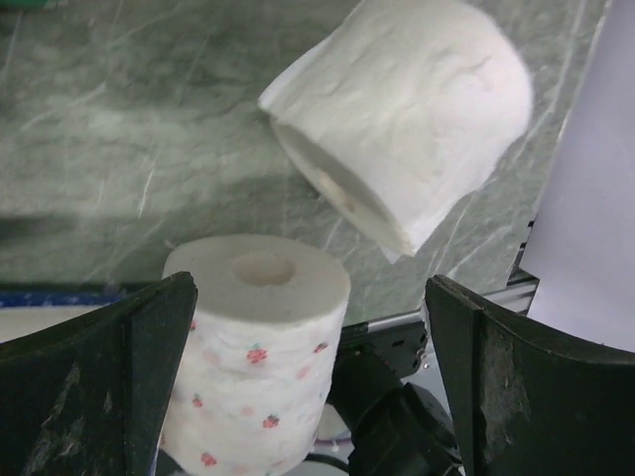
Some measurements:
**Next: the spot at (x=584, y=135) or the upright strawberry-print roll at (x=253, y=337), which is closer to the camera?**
The upright strawberry-print roll at (x=253, y=337)

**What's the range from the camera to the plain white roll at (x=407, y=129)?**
Approximately 17.5 cm

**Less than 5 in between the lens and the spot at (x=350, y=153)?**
Nope

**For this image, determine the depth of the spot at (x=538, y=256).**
Approximately 50.6 cm

